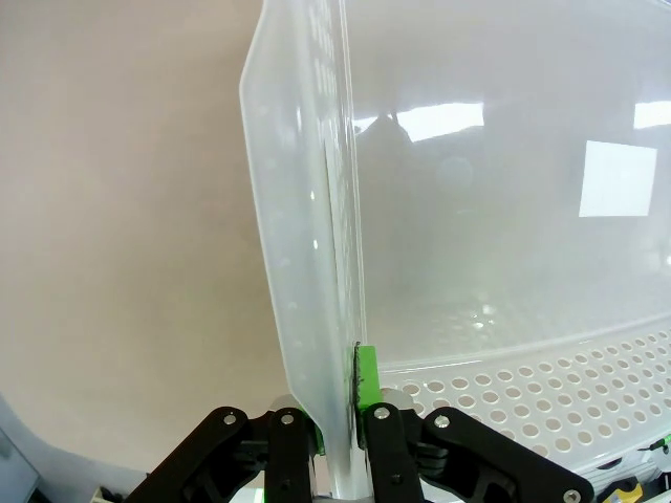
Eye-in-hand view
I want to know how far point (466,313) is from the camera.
Approximately 197 millimeters.

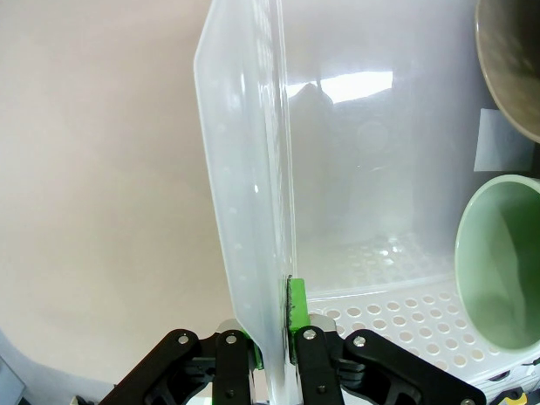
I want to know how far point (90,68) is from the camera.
Approximately 153 millimeters.

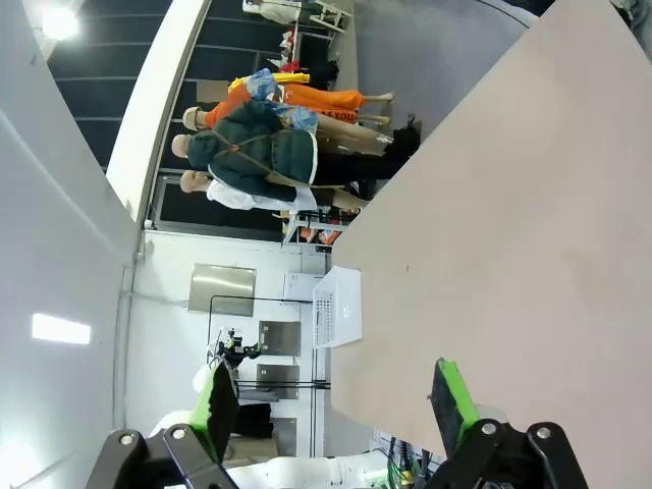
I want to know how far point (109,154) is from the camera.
Approximately 3687 millimeters.

